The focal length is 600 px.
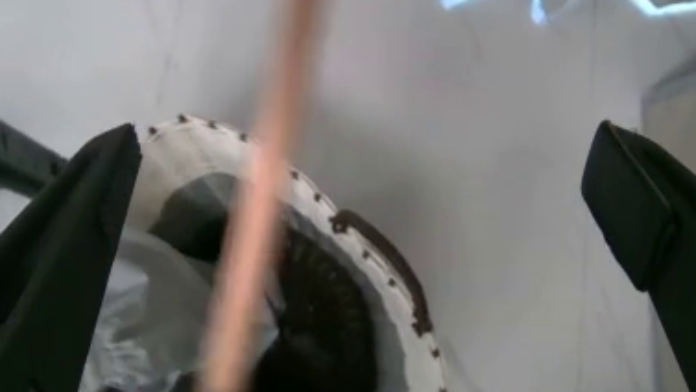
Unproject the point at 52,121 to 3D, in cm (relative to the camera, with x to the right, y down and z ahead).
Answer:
(-52.8, -13.3, 103.4)

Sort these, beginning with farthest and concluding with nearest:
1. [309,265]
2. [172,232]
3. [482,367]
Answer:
1. [482,367]
2. [309,265]
3. [172,232]

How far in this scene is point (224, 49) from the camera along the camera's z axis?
109.4 centimetres

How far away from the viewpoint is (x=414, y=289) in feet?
1.775

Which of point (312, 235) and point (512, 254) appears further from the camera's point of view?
point (512, 254)

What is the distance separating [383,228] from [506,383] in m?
0.338

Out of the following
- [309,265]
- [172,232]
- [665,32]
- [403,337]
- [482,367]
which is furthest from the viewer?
[665,32]

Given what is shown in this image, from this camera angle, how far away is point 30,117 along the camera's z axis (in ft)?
3.381

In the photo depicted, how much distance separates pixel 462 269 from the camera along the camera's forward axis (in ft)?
3.558

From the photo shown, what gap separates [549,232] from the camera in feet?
3.655

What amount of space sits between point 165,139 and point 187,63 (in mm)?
491

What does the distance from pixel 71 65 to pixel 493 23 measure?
0.804 metres

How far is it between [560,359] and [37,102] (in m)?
1.030

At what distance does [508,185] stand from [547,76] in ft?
0.764

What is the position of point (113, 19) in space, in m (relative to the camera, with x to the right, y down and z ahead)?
(-0.438, -0.329, 1.076)

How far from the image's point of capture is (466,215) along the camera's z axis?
3.609 feet

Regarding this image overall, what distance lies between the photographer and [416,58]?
3.726ft

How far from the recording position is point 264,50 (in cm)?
110.3

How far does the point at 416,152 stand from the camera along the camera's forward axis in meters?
1.108

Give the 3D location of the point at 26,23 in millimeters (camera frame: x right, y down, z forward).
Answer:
(-594, -318, 1055)

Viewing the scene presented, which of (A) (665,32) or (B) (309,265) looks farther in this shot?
(A) (665,32)

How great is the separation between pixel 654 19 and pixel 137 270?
1.111 meters

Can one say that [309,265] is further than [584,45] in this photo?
No
